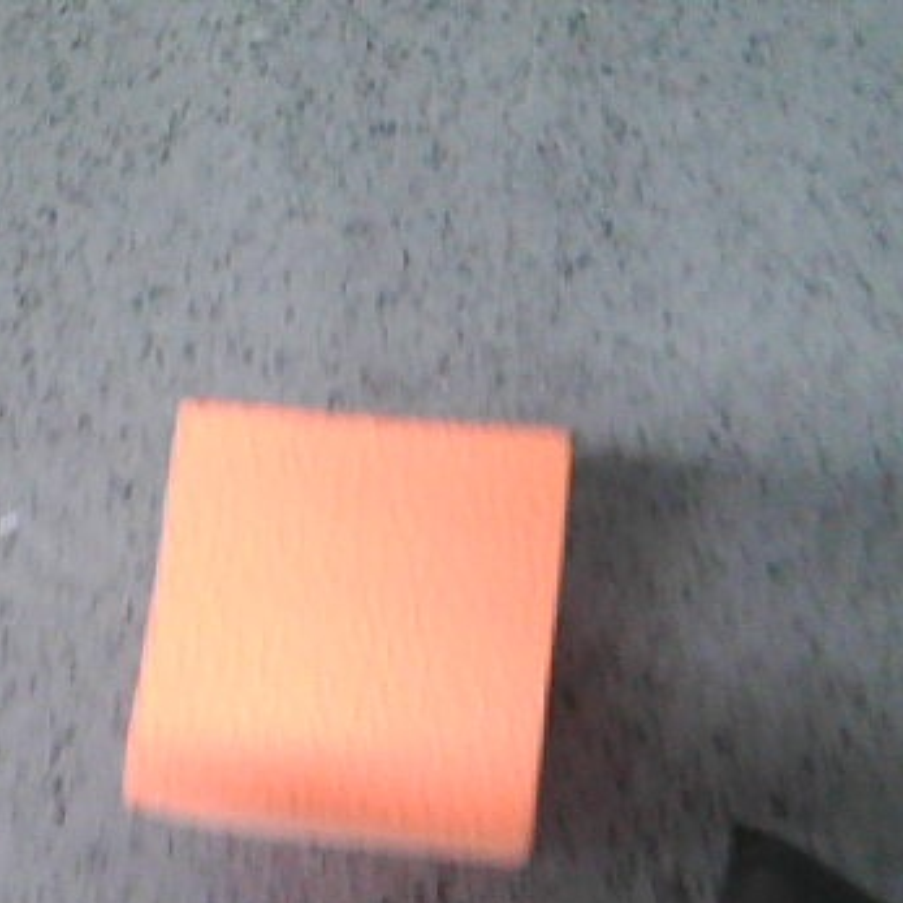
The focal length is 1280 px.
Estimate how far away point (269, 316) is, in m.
0.270
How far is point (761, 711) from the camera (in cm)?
23.9
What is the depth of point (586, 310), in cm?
26.2
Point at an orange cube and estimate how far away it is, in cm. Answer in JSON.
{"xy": [350, 638], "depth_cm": 19.0}
